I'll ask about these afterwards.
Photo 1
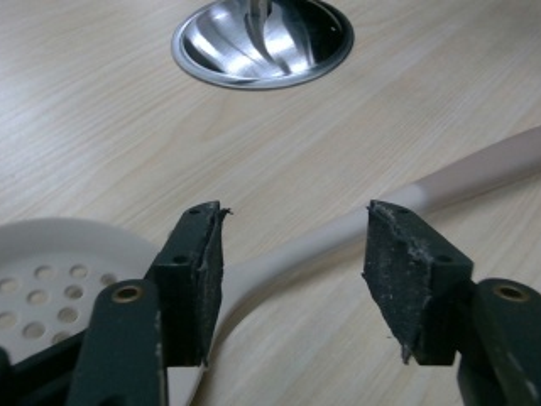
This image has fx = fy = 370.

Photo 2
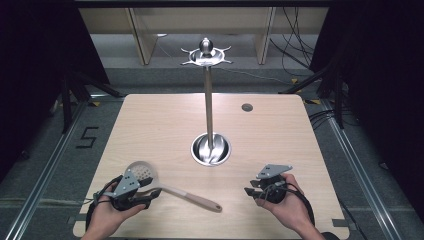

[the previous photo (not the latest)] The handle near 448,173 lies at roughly 19 cm from the camera.
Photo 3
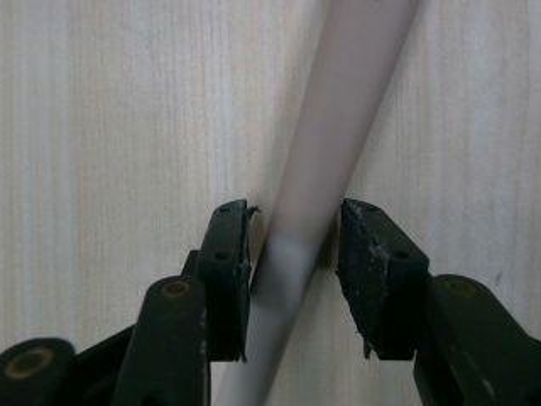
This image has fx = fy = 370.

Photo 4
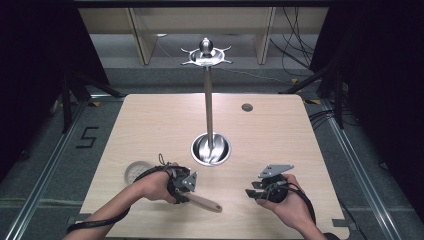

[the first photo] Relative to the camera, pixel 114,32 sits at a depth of 31 cm.
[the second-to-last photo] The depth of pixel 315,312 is 12 cm.
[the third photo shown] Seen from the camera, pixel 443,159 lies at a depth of 11 cm.
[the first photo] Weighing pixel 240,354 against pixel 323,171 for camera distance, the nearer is pixel 240,354.
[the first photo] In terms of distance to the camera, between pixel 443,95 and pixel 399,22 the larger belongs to pixel 399,22.
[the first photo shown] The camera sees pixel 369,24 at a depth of 31 cm.
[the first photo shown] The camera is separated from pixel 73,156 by 22 cm.
